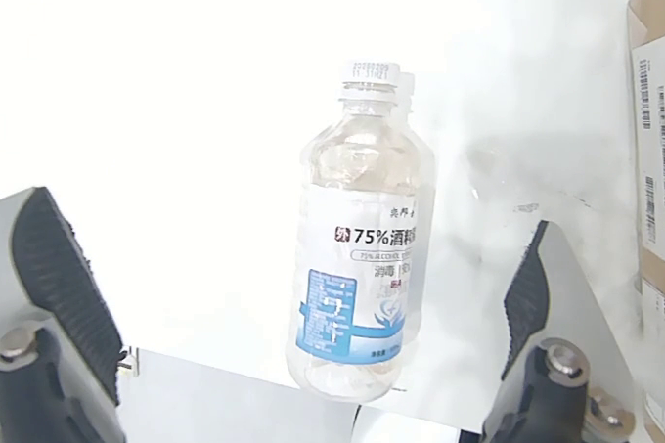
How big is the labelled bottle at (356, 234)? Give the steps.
Actual span ≈ 17.6 cm
Opposite edges: (343, 399), (370, 61)
Span in the image = √((370 - 343)² + (399 - 61)²) = 339 px
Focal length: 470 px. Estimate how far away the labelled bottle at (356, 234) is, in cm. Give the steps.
Distance = focal length × actual span / span in the image = 470 × 17.6 / 339 = 24.4 cm
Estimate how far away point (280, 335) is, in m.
0.322
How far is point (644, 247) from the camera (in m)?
0.223
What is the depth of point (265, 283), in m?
0.318
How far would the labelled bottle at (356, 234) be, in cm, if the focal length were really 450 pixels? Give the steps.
Distance = focal length × actual span / span in the image = 450 × 17.6 / 339 = 23.4 cm
